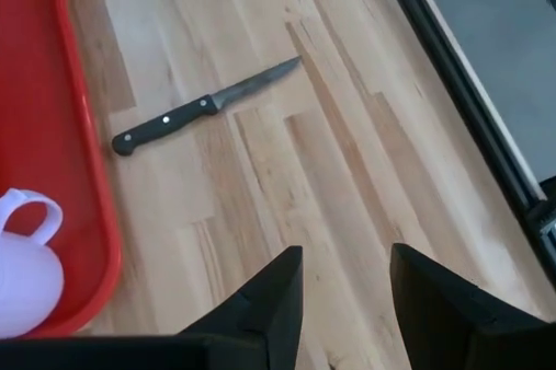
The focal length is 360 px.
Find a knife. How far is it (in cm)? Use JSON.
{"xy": [169, 122], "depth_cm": 34.6}
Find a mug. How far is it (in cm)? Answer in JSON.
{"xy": [9, 273], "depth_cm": 23.4}
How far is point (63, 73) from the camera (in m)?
0.360
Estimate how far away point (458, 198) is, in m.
0.361
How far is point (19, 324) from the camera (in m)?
0.256
